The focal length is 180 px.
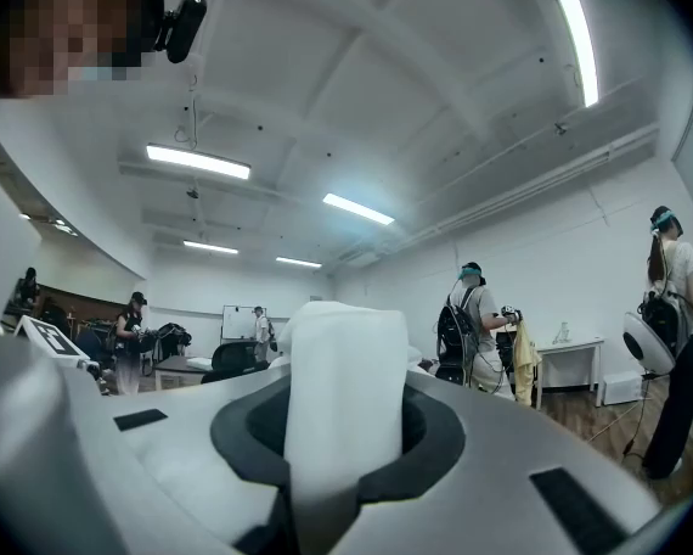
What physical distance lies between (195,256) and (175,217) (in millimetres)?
1541

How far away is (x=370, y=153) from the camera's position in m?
2.729

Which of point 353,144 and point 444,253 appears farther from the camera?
point 444,253

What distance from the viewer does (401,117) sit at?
6.864ft

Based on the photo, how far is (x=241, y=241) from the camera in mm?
4947

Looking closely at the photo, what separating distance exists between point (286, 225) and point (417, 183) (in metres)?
3.194

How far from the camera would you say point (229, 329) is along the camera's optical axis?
15.845 feet

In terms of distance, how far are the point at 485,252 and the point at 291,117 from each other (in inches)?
150.48

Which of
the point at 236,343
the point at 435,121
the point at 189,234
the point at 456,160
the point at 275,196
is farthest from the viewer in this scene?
the point at 189,234

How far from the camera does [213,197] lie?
318.9 cm

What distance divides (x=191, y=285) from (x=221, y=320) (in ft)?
4.681

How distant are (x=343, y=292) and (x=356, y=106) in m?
5.322

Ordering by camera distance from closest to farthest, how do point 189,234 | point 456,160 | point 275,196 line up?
1. point 456,160
2. point 275,196
3. point 189,234

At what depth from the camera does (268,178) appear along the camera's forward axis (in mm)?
3068

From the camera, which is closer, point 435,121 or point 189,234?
point 435,121

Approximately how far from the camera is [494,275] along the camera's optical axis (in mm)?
2684

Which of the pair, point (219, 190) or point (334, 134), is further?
point (219, 190)

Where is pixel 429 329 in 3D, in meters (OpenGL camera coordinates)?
(1.747, -1.083, -3.604)

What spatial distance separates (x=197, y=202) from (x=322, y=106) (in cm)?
316.5

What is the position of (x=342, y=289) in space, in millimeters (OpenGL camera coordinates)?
(-150, -412, -6510)

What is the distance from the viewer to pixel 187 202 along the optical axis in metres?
3.138

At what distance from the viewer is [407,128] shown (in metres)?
2.260

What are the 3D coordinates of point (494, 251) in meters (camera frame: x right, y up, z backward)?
(2.585, 0.451, -2.716)
